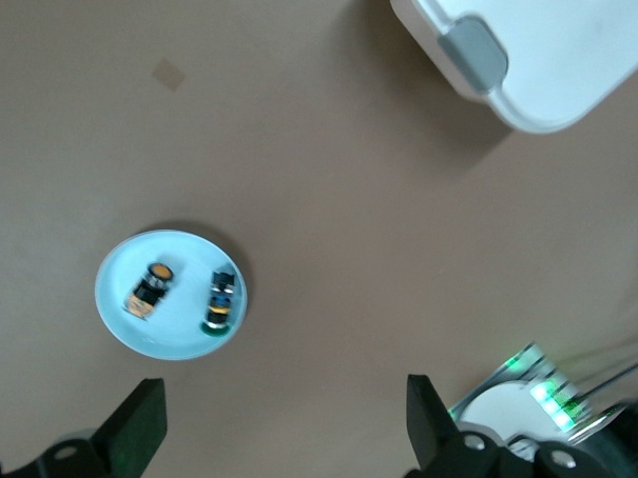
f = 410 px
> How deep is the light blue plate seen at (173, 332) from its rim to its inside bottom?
~1.8 cm.
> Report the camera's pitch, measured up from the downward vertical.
~22 deg.
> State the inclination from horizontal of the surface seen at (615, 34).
~4 deg.
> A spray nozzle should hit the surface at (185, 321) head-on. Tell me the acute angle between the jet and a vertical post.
~2 deg.
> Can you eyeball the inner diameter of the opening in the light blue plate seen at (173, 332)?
~17.9 cm.
